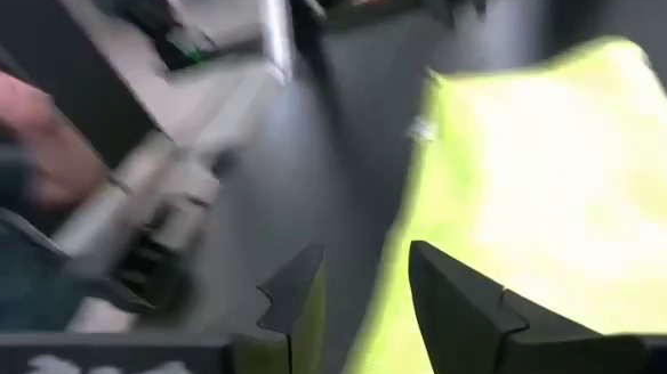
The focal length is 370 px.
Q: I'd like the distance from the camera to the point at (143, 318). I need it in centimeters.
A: 24.2cm, roughly.
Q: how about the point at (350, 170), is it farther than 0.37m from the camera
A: Nope.
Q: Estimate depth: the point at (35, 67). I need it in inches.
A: Depth: 71.6in.
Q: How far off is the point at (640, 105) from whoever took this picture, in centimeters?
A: Approximately 22.9cm.
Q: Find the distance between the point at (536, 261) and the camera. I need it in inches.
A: Roughly 7.1in.
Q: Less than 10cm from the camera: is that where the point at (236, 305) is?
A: Nope.
